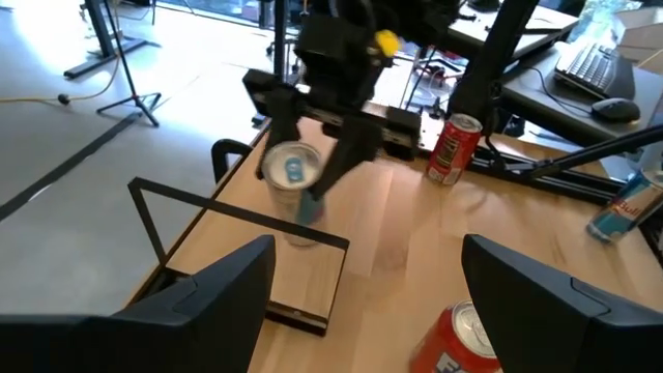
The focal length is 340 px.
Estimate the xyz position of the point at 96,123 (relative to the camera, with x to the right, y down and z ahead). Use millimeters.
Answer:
(-1407, -391, 1963)

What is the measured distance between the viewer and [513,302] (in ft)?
0.257

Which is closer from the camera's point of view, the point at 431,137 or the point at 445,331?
the point at 445,331

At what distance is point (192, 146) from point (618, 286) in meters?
1.952

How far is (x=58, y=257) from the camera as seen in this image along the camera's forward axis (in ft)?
4.326

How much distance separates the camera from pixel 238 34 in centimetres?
323.8

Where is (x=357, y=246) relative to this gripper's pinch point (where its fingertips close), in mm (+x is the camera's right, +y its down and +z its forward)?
(25, 65, 390)

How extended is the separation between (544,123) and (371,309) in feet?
2.199

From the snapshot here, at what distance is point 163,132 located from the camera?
200.0cm

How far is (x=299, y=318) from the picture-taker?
39.1cm

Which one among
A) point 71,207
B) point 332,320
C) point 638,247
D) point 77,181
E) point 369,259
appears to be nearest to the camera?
point 332,320

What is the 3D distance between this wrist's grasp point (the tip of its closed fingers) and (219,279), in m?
0.051

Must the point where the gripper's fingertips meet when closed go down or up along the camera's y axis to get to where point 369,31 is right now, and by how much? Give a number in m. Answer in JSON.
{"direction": "up", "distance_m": 0.145}

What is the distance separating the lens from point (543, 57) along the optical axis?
1015mm

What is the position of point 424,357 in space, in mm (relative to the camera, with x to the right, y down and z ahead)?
(92, 173, 343)

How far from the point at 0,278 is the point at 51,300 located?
231 millimetres

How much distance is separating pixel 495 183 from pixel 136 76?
2.637m

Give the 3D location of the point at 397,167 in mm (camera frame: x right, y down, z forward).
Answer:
(121, -44, 649)

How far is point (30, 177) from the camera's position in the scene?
1.599 meters

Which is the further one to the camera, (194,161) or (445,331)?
(194,161)

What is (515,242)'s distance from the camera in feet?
1.797

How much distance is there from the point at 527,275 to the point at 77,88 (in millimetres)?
2850

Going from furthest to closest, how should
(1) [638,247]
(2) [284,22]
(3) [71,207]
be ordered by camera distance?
(2) [284,22] → (3) [71,207] → (1) [638,247]

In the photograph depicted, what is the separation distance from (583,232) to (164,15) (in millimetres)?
3947

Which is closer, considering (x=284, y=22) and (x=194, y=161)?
(x=194, y=161)

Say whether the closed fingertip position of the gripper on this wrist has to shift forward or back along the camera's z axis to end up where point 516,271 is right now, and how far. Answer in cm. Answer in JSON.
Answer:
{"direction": "back", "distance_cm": 3.2}

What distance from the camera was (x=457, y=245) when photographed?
1.734 feet
